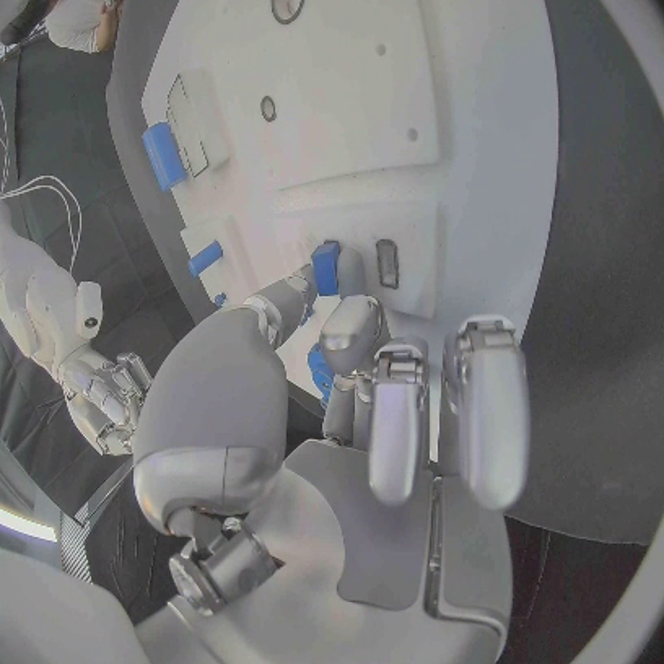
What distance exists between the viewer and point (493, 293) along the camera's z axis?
9.5 centimetres

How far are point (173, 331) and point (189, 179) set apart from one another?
1.197 meters

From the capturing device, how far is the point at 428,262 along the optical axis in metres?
0.101

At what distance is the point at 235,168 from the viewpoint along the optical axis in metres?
0.150

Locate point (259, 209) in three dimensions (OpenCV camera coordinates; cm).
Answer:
(-5.8, -8.0, 16.1)

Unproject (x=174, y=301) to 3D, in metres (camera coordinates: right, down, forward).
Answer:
(-0.903, -0.133, 1.062)

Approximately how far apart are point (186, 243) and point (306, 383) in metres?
0.244

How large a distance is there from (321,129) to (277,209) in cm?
6.8

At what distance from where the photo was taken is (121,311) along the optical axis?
75.9 cm

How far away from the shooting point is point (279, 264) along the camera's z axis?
18.7 cm

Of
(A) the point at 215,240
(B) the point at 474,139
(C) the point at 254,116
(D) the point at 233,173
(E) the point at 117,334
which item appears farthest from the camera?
(E) the point at 117,334

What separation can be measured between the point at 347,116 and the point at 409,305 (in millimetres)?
86

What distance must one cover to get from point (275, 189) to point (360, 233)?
0.071 meters

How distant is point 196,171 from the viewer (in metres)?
0.148

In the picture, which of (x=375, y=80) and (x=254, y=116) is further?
(x=254, y=116)

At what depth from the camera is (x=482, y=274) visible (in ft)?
0.308

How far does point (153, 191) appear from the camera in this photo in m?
0.298

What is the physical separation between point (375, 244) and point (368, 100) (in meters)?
0.059

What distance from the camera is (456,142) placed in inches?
2.75

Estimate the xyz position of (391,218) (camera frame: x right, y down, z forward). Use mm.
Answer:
(30, -44, 101)

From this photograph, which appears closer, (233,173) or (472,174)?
(472,174)

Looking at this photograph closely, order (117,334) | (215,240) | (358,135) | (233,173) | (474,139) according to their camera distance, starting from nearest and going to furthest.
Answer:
(474,139)
(358,135)
(233,173)
(215,240)
(117,334)

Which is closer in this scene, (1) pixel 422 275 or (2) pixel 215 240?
(1) pixel 422 275
